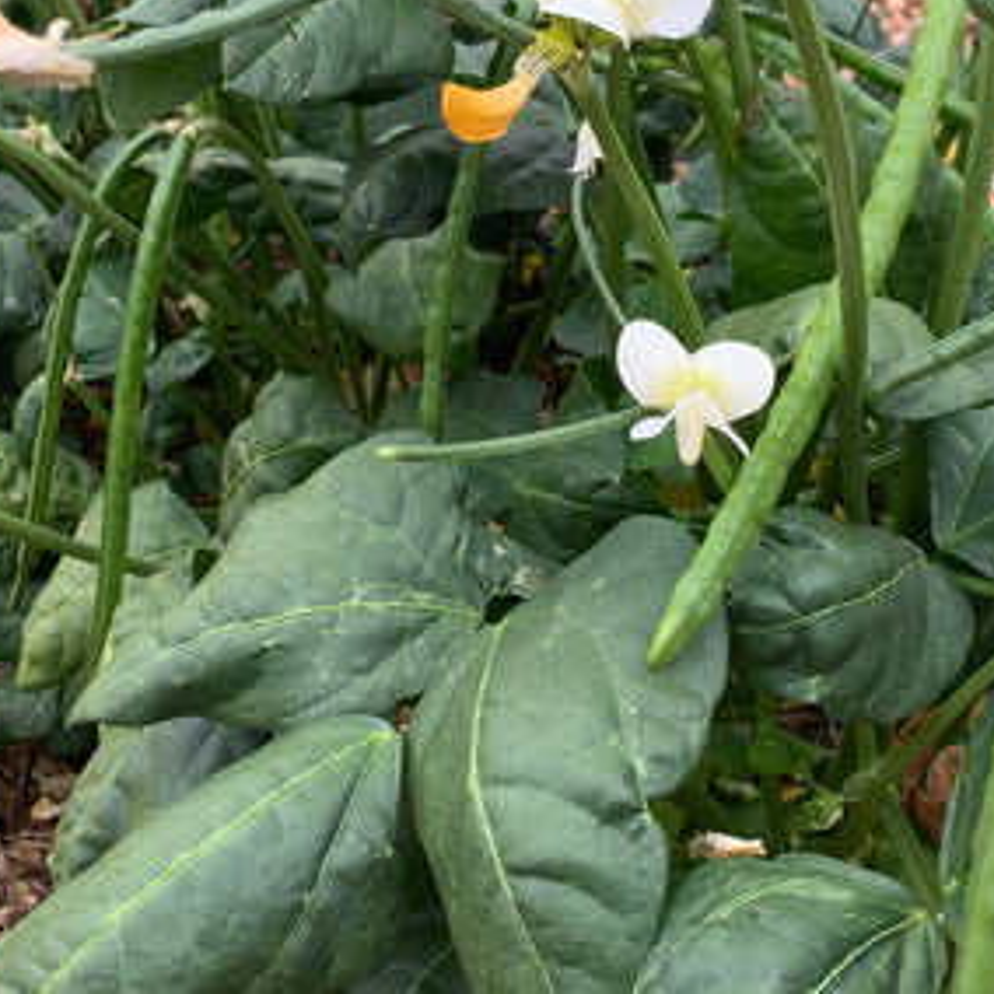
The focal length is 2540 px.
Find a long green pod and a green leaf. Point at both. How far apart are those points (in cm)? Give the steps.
Long green pod: at (134, 390), depth ~ 65.8 cm
Green leaf: at (313, 603), depth ~ 60.1 cm
Difference in the image plane ~ 7.2 cm
Depth difference = 65.8 - 60.1 = 5.7 cm
Total distance = sqrt(difference in the image plane**2 + depth difference**2) = sqrt(7.2**2 + 5.7**2) = 9.2 cm
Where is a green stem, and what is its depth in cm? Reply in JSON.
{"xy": [834, 162], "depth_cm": 52.5}
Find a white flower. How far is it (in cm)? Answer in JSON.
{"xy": [635, 5], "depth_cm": 52.9}
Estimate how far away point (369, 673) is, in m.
0.601
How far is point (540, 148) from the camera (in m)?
0.717
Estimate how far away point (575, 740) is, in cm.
54.0
